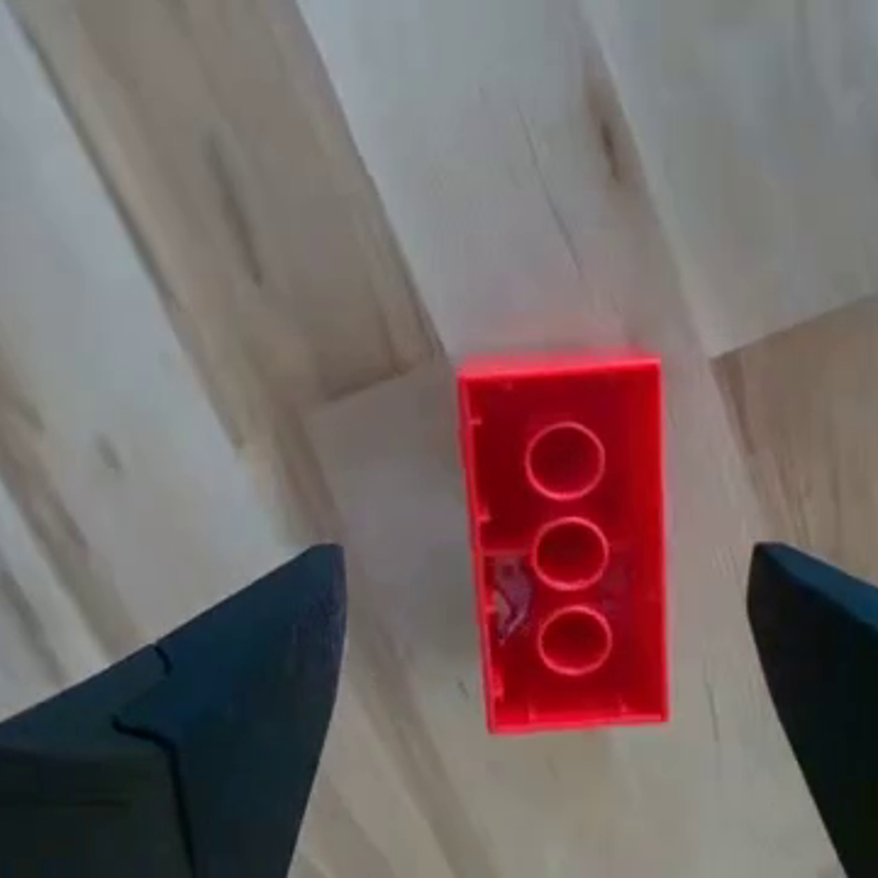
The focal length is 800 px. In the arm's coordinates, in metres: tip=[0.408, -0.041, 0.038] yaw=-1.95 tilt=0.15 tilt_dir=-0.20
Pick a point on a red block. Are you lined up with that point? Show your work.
Red block: at (559, 413)
Where the gripper would land: (549, 523)
Error right in the image ≈ 0.001 m
Error up in the image ≈ 0.019 m
Image right, in the arm's axes = (cos(yaw), sin(yaw)) = (cos(-1.95), sin(-1.95)) = (-0.370, -0.929)
Image up, in the arm's axes = (-sin(yaw), cos(yaw)) = (0.929, -0.370)
Move = error right · image right + error up · image up = 0.001 · (-0.370, -0.929) + 0.019 · (0.929, -0.370) = (0.017, -0.008) m
Target = tip + move = (0.408, -0.041) + (0.017, -0.008) = (0.425, -0.049) m
Length of the move = √(0.017² + (-0.008)²) = 0.019 m
Lined up (within 0.02 m)? 0.019 < 0.02, so yes
